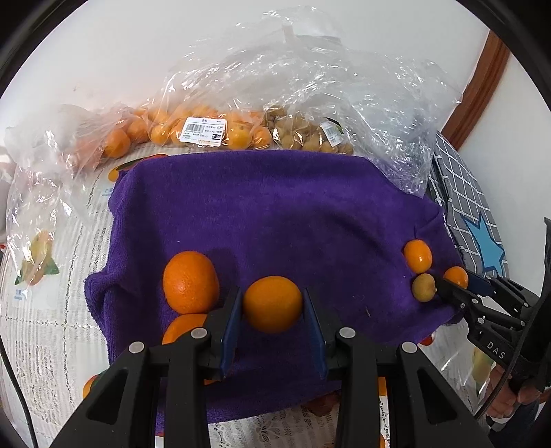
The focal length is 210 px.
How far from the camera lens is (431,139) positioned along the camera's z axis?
20.9 centimetres

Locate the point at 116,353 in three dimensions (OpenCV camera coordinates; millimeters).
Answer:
(-88, 64, 82)

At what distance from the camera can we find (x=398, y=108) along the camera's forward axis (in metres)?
0.209

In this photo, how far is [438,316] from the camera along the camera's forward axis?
0.454 ft

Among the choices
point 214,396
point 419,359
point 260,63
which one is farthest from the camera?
point 260,63

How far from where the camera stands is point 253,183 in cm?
21.1

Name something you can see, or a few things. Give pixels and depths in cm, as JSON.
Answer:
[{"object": "orange", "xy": [272, 304], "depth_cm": 10.1}, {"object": "purple towel", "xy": [275, 207], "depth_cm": 20.4}]

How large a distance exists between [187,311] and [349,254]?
146 millimetres

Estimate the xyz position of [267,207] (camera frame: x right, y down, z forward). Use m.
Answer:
(-0.004, -0.030, 0.202)

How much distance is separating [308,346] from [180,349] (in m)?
0.101

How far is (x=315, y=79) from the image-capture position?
229mm

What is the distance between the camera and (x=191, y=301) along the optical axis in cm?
11.0

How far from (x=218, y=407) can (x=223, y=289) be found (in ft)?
0.280

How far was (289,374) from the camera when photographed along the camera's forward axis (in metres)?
0.122

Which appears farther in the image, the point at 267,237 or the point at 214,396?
the point at 267,237

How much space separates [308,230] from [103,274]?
0.560 ft

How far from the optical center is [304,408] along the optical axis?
4.48 inches

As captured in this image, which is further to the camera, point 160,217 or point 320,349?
point 160,217
